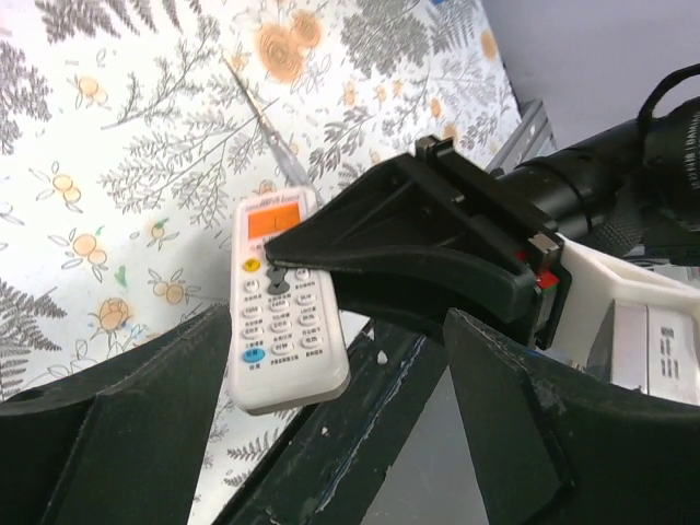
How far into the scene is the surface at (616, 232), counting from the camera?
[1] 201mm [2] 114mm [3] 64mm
1
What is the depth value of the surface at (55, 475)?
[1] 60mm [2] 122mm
1
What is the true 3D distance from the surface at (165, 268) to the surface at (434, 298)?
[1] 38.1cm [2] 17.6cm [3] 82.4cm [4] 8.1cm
2
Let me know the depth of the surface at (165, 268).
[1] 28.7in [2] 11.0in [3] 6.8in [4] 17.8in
2
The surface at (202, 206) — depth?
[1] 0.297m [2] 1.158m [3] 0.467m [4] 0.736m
1
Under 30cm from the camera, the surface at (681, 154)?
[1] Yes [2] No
1
